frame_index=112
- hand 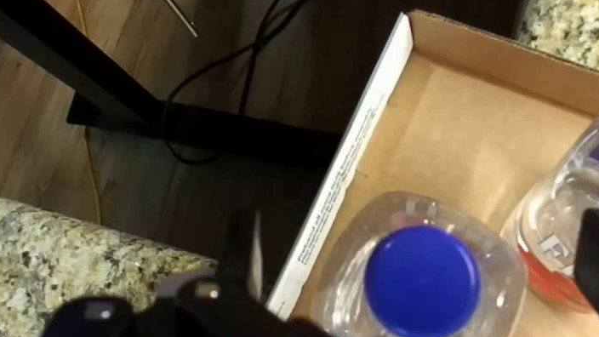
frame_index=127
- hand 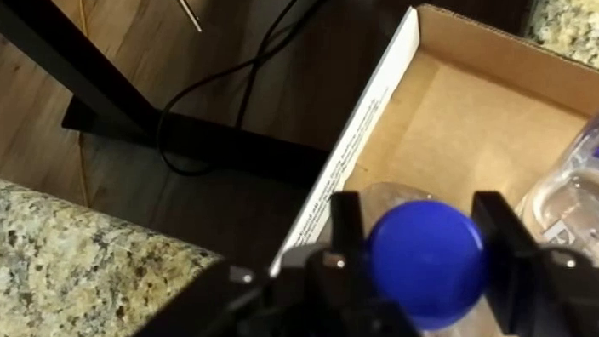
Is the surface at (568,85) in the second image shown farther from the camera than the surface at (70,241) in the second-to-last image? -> No.
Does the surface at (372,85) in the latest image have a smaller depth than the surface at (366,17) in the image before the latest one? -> Yes.
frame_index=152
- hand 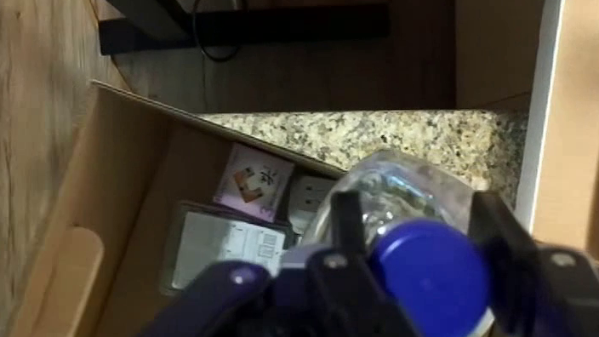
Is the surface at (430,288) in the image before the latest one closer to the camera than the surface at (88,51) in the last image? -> Yes.
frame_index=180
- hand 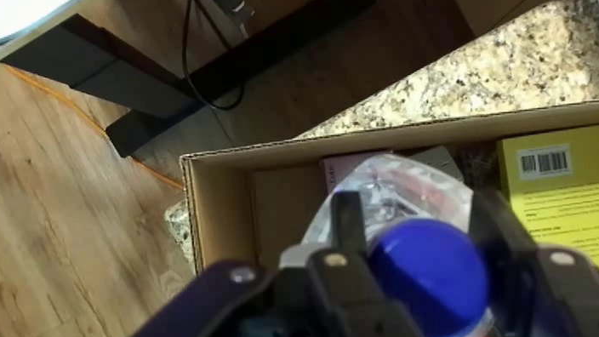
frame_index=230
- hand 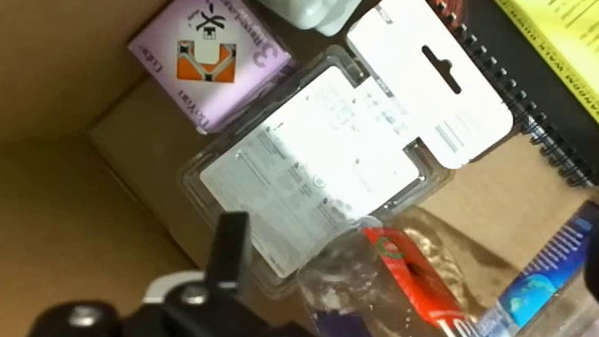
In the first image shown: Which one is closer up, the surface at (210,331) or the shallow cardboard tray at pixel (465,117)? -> The surface at (210,331).
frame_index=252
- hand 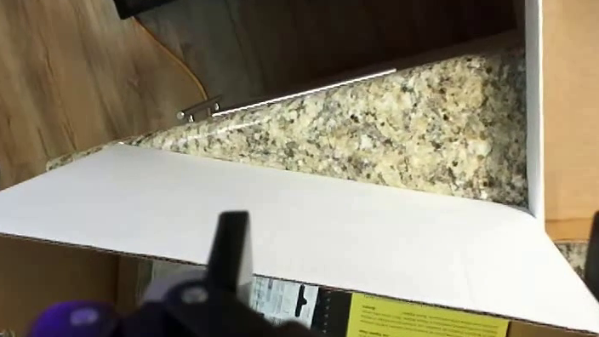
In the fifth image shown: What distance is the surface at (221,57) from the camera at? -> 318 mm.
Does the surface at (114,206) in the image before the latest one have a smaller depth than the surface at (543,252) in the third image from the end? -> No.
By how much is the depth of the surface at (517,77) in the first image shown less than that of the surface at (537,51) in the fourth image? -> 260 mm.
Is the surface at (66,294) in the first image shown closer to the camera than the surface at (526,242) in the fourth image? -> No.
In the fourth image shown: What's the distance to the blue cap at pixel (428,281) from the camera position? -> 142 mm.
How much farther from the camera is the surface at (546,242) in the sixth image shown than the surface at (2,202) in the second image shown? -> 83 mm.
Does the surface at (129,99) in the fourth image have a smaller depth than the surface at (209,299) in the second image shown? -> No.
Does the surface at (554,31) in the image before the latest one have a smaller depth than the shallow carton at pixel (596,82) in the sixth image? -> Yes.
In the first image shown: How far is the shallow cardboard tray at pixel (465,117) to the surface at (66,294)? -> 252 mm.
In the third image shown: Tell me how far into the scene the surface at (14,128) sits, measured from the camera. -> 1528 mm.
